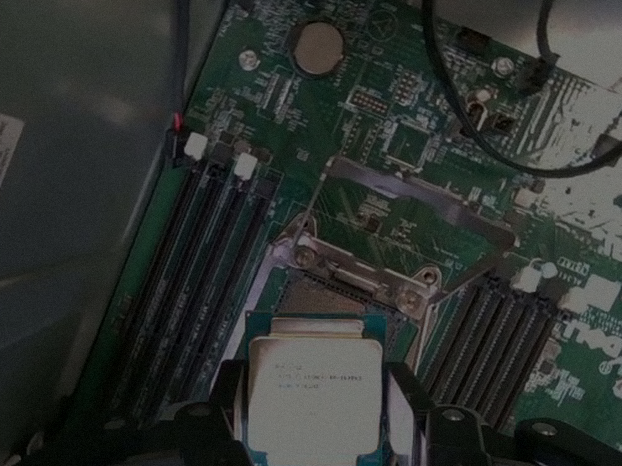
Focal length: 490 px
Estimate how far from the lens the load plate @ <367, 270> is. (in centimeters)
19.6 centimetres
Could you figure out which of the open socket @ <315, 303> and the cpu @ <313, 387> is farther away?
The open socket
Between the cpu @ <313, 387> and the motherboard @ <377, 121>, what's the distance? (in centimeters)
11.2 centimetres
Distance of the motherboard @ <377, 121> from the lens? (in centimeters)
20.2 centimetres
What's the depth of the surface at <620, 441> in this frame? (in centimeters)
21.3 centimetres
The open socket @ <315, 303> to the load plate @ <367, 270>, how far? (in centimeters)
2.5 centimetres
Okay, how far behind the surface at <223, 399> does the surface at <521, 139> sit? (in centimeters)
8.5 centimetres
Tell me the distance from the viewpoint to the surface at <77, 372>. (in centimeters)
20.9 centimetres
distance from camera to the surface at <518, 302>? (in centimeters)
20.2 centimetres
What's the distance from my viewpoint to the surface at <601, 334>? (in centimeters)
20.9 centimetres
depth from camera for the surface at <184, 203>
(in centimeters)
19.8 centimetres
